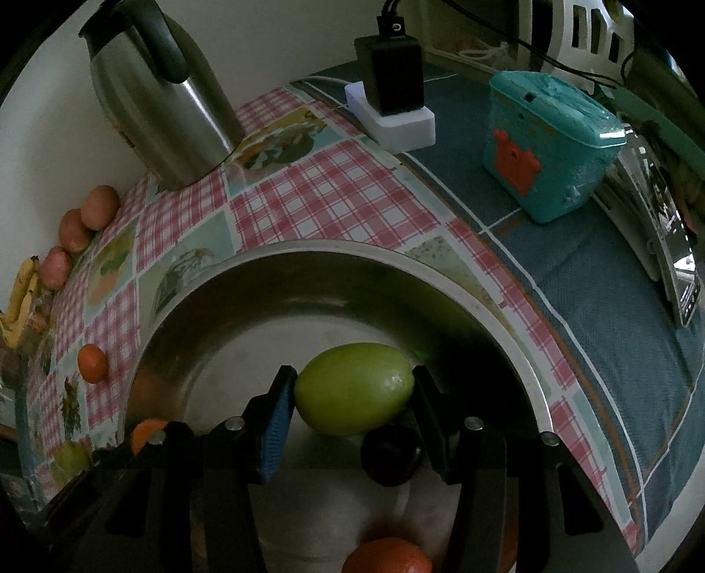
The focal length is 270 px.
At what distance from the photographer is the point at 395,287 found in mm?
122

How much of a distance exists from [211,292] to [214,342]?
32 mm

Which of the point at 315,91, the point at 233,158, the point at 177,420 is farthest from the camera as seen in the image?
the point at 315,91

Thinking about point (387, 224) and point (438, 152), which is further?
point (438, 152)

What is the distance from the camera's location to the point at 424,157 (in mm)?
186

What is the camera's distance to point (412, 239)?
157mm

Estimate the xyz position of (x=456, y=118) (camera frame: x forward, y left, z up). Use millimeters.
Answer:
(206, -104, 182)

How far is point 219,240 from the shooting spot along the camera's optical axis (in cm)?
19.1

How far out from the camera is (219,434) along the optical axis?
6.9 cm

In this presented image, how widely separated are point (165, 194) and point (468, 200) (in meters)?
0.328

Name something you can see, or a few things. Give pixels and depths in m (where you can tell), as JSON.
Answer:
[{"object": "charger block", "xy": [392, 106], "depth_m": 0.166}, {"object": "orange", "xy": [388, 556]}, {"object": "teal box", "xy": [551, 146], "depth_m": 0.096}, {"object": "plum", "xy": [390, 454], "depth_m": 0.095}, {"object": "bowl", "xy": [309, 260], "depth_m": 0.132}, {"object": "green mango", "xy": [355, 388], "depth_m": 0.096}]

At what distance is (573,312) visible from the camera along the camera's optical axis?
12.0 cm

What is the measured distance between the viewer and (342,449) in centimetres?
12.0

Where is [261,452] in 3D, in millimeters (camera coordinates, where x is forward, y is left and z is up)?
(67, 26, -44)

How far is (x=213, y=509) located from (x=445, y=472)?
0.207 feet

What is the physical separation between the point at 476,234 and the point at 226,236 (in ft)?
0.592

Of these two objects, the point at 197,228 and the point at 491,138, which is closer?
the point at 491,138

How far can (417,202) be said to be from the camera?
0.168 m
